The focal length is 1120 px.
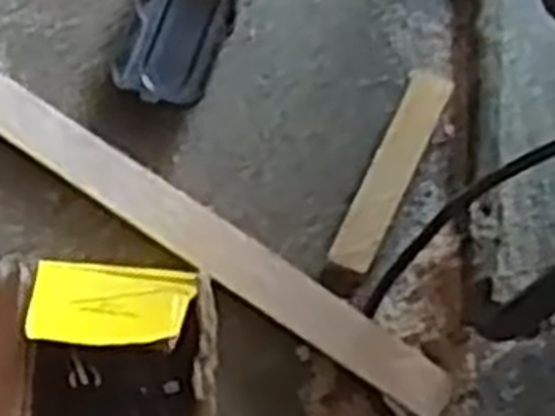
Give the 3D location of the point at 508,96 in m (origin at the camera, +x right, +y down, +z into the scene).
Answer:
(0.118, -0.057, 0.601)

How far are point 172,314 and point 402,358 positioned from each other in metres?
0.12

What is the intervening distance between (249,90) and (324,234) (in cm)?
8.7

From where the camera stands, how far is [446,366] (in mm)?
568

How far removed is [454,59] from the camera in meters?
0.61

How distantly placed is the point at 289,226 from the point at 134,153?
8.8cm

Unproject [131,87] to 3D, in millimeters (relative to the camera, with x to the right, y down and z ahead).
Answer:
(-76, -63, 586)

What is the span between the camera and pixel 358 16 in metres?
0.62

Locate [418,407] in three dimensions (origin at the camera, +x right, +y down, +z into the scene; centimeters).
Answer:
(6.6, 9.5, 54.4)

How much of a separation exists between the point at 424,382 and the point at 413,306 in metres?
0.04

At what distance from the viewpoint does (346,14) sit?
24.47 inches

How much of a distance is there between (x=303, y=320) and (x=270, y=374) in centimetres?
3.2

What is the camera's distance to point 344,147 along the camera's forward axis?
23.34 inches

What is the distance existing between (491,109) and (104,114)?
0.20m

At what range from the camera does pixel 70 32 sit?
1.985 feet

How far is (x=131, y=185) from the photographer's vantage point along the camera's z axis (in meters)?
0.56

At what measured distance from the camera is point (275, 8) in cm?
61.7

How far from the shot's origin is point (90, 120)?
1.905ft
